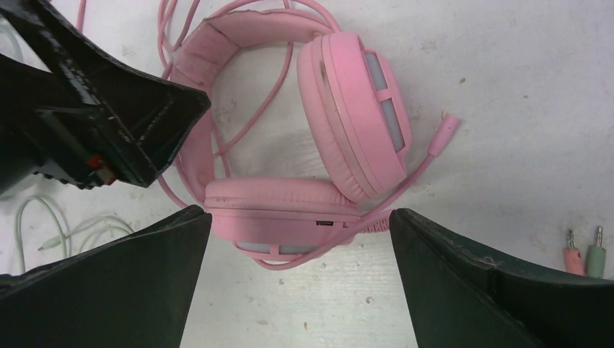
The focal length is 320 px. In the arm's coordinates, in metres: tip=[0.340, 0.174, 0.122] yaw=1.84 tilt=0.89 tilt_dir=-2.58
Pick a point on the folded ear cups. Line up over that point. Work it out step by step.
Folded ear cups: at (284, 206)
Where the gripper would land: (318, 203)
Gap right in the picture ≈ -0.019 m
Gap up in the picture ≈ -0.002 m
Picture right, in the arm's axes = (cos(yaw), sin(yaw)) = (cos(1.84), sin(1.84)) = (-0.266, 0.964)
Picture up, in the arm's axes = (-sin(yaw), cos(yaw)) = (-0.964, -0.266)
Move = gap right · picture right + gap up · picture up = -0.019 · (-0.266, 0.964) + (-0.002) · (-0.964, -0.266) = (0.007, -0.018) m
New position = tip + move = (0.340, 0.174) + (0.007, -0.018) = (0.347, 0.156) m
Distance to move = √(0.007² + (-0.018)²) = 0.019 m
Lined up already (within 0.02 m)? 0.019 < 0.02, so yes
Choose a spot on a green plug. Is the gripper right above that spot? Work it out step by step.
Green plug: at (596, 262)
Where the gripper would land: (318, 203)
Gap right in the picture ≈ 0.165 m
Gap up in the picture ≈ -0.039 m
Picture right, in the arm's axes = (cos(yaw), sin(yaw)) = (cos(1.84), sin(1.84)) = (-0.266, 0.964)
Picture up, in the arm's axes = (-sin(yaw), cos(yaw)) = (-0.964, -0.266)
Move = gap right · picture right + gap up · picture up = 0.165 · (-0.266, 0.964) + (-0.039) · (-0.964, -0.266) = (-0.006, 0.169) m
New position = tip + move = (0.340, 0.174) + (-0.006, 0.169) = (0.334, 0.343) m
Distance to move = √((-0.006)² + 0.169²) = 0.169 m
Lined up (within 0.02 m)? 0.169 ≥ 0.02, so no
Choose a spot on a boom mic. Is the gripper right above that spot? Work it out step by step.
Boom mic: at (443, 133)
Where the gripper would land: (318, 203)
Gap right in the picture ≈ 0.072 m
Gap up in the picture ≈ 0.047 m
Picture right, in the arm's axes = (cos(yaw), sin(yaw)) = (cos(1.84), sin(1.84)) = (-0.266, 0.964)
Picture up, in the arm's axes = (-sin(yaw), cos(yaw)) = (-0.964, -0.266)
Move = gap right · picture right + gap up · picture up = 0.072 · (-0.266, 0.964) + 0.047 · (-0.964, -0.266) = (-0.064, 0.057) m
New position = tip + move = (0.340, 0.174) + (-0.064, 0.057) = (0.276, 0.231) m
Distance to move = √((-0.064)² + 0.057²) = 0.086 m
Lined up (within 0.02 m)? 0.086 ≥ 0.02, so no
